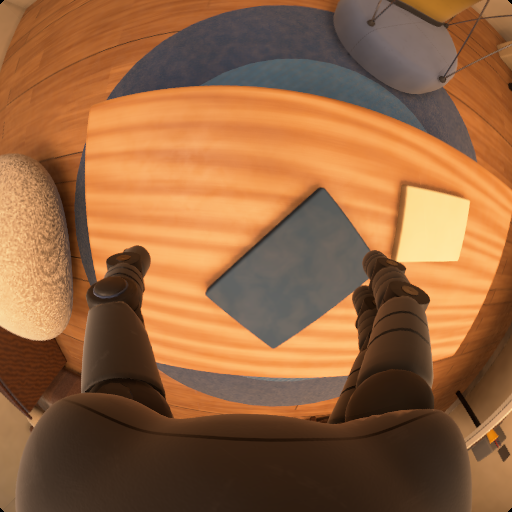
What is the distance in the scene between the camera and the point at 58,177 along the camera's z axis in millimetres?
701

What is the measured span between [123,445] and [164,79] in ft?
3.14

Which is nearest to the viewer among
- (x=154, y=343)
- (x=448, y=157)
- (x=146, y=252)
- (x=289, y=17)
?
(x=146, y=252)

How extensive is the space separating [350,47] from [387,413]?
982 millimetres

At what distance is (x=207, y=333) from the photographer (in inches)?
16.48

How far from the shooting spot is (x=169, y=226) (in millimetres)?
339

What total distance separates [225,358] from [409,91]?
1121 millimetres

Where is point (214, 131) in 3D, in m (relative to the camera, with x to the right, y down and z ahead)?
(-0.063, -0.188, 0.285)

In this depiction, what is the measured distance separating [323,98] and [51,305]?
41.39 inches

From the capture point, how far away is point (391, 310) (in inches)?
2.81

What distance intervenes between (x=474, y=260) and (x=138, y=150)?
0.78m

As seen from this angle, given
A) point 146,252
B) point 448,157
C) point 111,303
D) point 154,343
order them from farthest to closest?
point 154,343
point 448,157
point 146,252
point 111,303

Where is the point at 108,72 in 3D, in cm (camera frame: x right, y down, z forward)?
(-64.4, -80.1, 53.9)

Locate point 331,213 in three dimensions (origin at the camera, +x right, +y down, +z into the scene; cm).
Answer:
(11.2, -6.3, 30.5)

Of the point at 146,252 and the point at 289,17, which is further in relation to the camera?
the point at 289,17

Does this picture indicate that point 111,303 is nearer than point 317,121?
Yes

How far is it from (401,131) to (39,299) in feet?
3.74

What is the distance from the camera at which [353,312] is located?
0.40 m

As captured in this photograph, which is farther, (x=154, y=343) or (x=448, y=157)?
(x=154, y=343)

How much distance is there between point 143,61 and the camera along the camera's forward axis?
1.760 ft

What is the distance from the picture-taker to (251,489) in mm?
14

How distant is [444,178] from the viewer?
11.54 inches

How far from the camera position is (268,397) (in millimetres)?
1179
